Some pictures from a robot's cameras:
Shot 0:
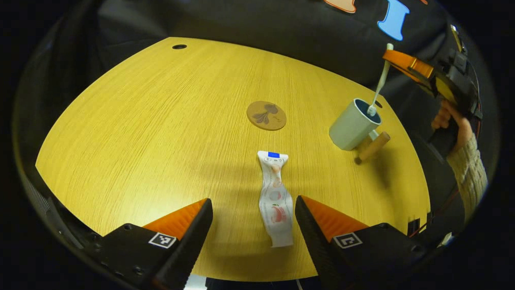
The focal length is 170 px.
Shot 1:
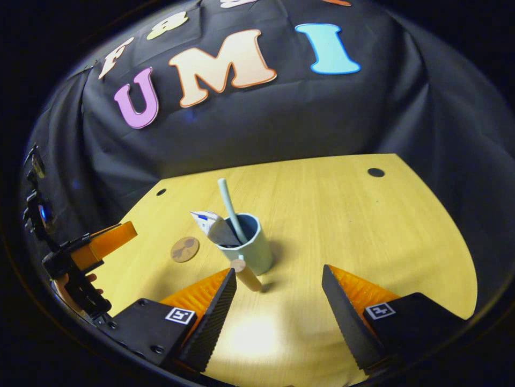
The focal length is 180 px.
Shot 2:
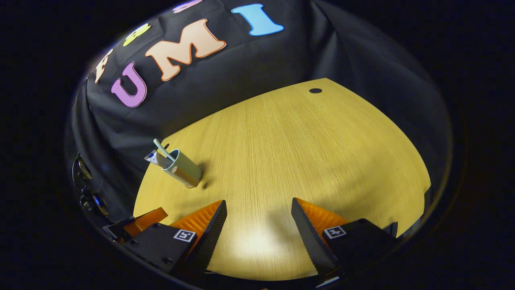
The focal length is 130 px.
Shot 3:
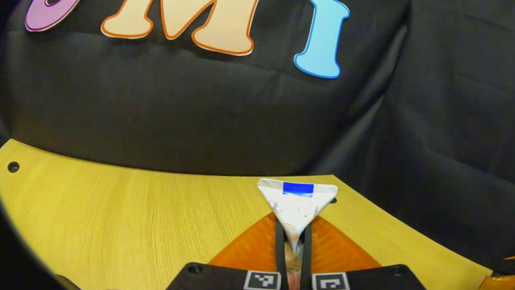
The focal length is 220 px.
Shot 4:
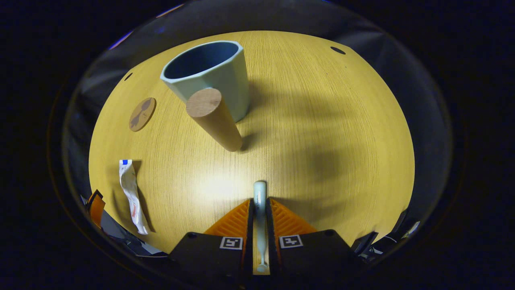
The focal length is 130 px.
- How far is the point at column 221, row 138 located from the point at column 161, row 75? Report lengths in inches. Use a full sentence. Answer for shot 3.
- A straight line from the point at column 221, row 138 to the point at column 161, row 75 would be 8.8 in long.
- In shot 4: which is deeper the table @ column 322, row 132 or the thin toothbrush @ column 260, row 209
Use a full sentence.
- Out of the table @ column 322, row 132 and the thin toothbrush @ column 260, row 209, the one further from the camera is the table.
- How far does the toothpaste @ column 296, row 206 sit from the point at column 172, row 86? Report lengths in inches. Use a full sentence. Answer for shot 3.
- Between the point at column 172, row 86 and the toothpaste @ column 296, row 206, the distance is 15.4 in.
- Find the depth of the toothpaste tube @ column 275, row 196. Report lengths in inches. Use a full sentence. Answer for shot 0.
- The distance between the lens and the toothpaste tube @ column 275, row 196 is 8.4 in.
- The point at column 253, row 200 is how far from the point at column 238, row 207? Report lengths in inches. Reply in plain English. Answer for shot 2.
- Straight-line distance, the point at column 238, row 207 to the point at column 253, row 200: 1.6 in.
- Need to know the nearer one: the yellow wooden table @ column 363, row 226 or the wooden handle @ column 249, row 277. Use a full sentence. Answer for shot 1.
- Of the yellow wooden table @ column 363, row 226 and the wooden handle @ column 249, row 277, the lower depth value goes to the wooden handle.
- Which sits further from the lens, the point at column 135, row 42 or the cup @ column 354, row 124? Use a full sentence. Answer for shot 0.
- Measured from the camera, the farther of the cup @ column 354, row 124 and the point at column 135, row 42 is the point at column 135, row 42.
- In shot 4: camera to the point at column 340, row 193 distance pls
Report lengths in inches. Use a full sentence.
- The scene depth at the point at column 340, row 193 is 5.6 in.
